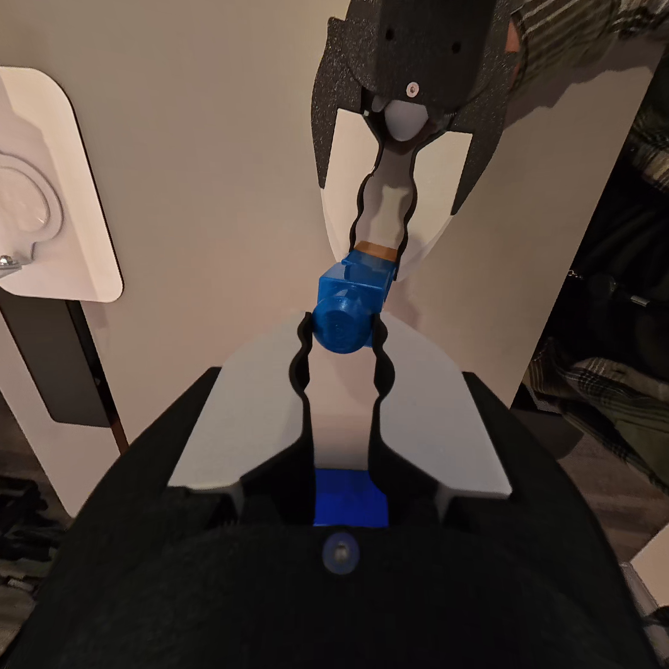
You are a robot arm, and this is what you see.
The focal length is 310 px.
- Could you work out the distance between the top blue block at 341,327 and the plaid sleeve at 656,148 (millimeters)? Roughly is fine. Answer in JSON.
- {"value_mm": 431}
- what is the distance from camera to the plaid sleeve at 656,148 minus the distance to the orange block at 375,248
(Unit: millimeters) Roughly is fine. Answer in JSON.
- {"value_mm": 98}
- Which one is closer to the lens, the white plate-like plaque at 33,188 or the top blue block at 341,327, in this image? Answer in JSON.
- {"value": "top blue block"}
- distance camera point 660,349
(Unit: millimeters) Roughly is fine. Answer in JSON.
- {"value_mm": 290}
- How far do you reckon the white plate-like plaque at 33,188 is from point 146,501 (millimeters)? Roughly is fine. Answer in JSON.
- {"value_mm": 435}
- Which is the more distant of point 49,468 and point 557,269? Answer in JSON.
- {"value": "point 49,468"}
